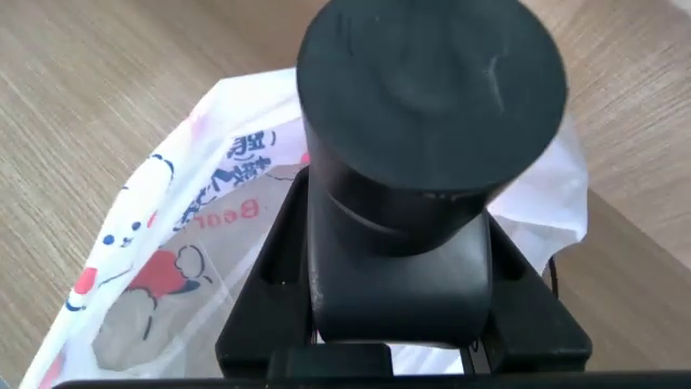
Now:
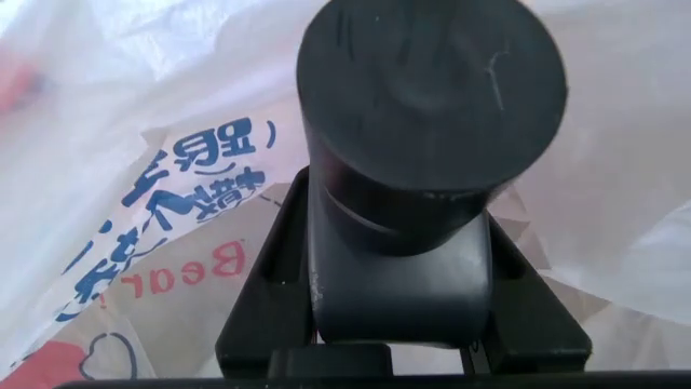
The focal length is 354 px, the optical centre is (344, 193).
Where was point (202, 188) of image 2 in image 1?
[237, 167]
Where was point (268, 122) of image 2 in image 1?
[272, 132]
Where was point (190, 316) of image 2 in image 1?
[230, 237]
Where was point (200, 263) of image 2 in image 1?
[234, 210]
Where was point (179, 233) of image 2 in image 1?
[223, 193]
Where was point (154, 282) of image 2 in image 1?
[210, 220]
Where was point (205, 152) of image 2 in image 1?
[240, 148]
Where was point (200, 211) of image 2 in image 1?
[235, 180]
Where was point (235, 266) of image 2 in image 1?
[253, 212]
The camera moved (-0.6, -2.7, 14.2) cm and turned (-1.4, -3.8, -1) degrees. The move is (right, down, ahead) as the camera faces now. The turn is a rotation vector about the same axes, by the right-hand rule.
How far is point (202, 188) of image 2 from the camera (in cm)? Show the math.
Match in image 1: (237, 167)
Lens distortion: small
Corrected for the turn = (237, 167) rotated by (1.4, 3.8, 1) degrees = (262, 157)
Disparity in x = 262 - 202 = 60 px
Pixels from centre = 262 - 344 = -82 px
Depth = (focal length * move right - pixels from centre * move ahead) / disparity = (354 * (-0.6) - (-82) * 14.2) / 60 = (-212.4 - (-1164.4)) / 60 = 952 / 60 = 15.9 cm
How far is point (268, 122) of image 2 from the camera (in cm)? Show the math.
Match in image 1: (272, 132)
Lens distortion: small
Corrected for the turn = (272, 132) rotated by (1.4, 3.8, 1) degrees = (297, 123)
Disparity in x = 297 - 268 = 29 px
Pixels from centre = 297 - 344 = -47 px
Depth = (focal length * move right - pixels from centre * move ahead) / disparity = (354 * (-0.6) - (-47) * 14.2) / 29 = (-212.4 - (-667.4)) / 29 = 455 / 29 = 15.7 cm
